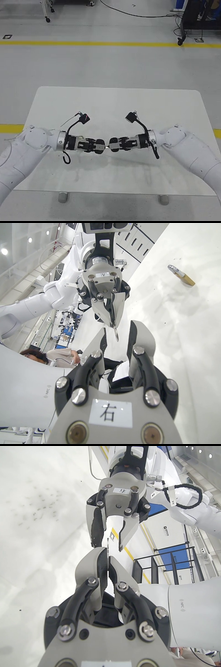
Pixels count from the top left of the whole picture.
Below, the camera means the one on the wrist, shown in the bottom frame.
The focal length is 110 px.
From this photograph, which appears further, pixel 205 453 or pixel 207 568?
pixel 205 453

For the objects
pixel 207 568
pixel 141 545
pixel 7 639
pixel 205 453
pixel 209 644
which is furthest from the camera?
pixel 205 453

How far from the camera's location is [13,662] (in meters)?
0.14

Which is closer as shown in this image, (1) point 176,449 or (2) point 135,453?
(2) point 135,453

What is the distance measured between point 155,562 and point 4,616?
8.208 feet

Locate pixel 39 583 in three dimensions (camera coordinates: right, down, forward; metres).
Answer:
(-0.129, 0.048, 0.195)

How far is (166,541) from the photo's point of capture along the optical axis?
4.17 meters

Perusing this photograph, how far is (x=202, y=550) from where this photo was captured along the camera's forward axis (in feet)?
13.52

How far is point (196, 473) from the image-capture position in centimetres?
516.7

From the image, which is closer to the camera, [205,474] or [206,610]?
[206,610]

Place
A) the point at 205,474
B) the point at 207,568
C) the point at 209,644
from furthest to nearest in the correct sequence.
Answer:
the point at 205,474 → the point at 207,568 → the point at 209,644

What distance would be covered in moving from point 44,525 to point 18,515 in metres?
0.05

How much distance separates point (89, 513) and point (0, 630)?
203mm

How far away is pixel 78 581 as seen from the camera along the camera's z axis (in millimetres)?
94

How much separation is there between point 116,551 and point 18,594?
6.431 ft

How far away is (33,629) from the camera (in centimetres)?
17.1

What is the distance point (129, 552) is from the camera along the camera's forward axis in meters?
2.61

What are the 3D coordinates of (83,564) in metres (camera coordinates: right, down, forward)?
(-0.024, 0.007, 0.099)

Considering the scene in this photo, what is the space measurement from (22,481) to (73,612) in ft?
0.87

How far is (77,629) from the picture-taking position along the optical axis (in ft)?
0.20

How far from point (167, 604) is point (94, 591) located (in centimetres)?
37.2

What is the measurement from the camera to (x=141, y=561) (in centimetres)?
299.7

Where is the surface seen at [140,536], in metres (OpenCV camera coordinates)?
(0.986, -0.647, 3.600)
